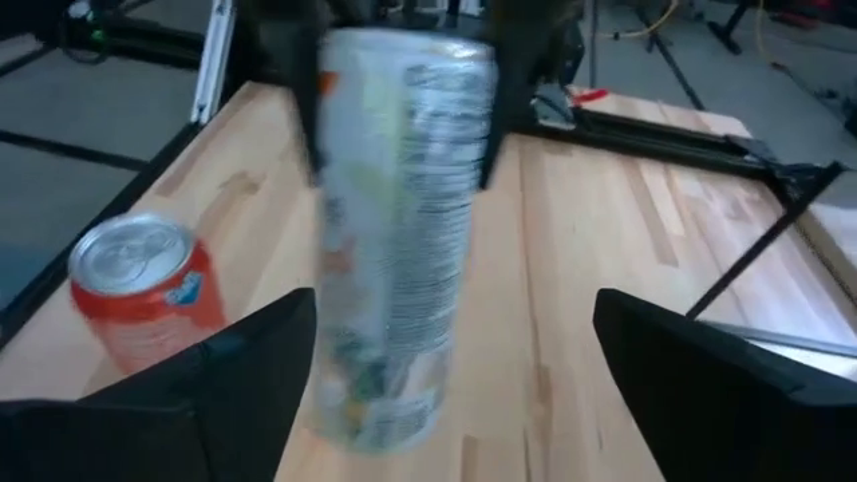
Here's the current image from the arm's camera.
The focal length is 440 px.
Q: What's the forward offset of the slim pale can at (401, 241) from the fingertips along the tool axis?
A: 3.8 cm in the pointing direction.
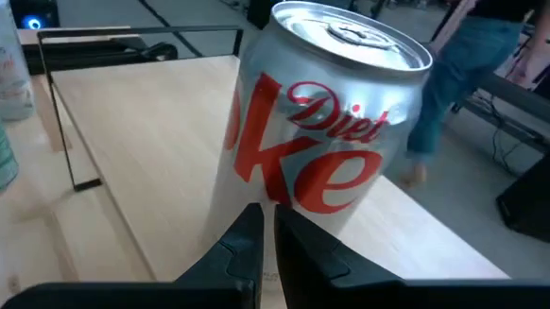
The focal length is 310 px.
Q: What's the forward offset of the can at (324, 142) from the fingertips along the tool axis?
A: 0.6 cm in the pointing direction.
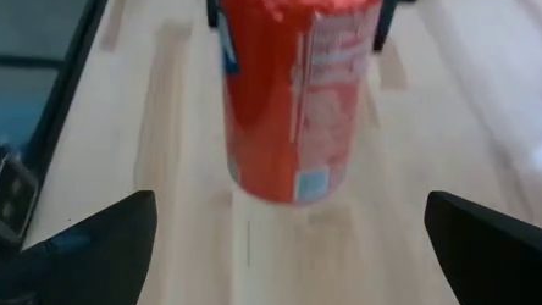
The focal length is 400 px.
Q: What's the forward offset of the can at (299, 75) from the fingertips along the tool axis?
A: 5.4 cm in the pointing direction.
